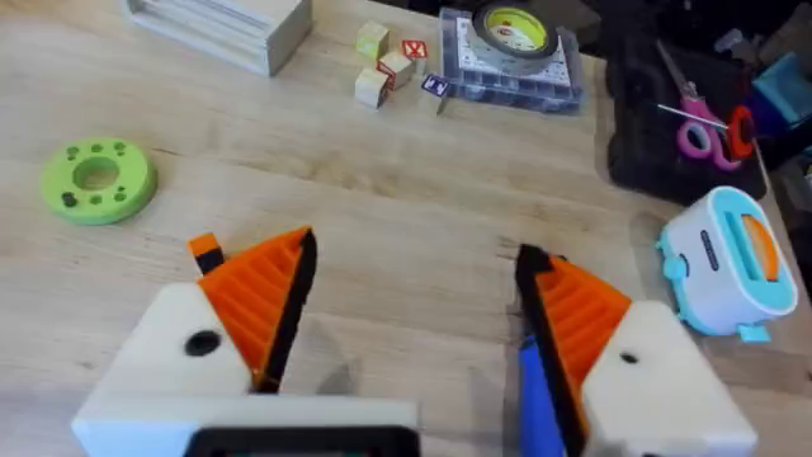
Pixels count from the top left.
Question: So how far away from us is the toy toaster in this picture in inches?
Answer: 16.8

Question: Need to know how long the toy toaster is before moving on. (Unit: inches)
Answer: 5.5

